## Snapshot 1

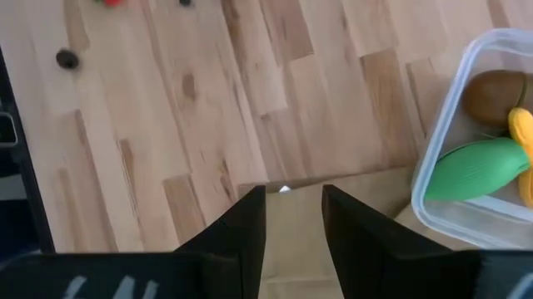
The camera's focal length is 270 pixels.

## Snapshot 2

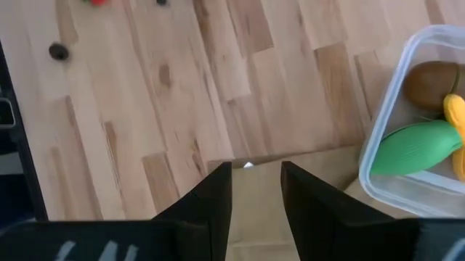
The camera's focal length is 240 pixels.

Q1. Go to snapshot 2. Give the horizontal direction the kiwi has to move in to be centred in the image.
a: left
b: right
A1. a

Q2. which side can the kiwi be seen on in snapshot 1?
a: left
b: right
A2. b

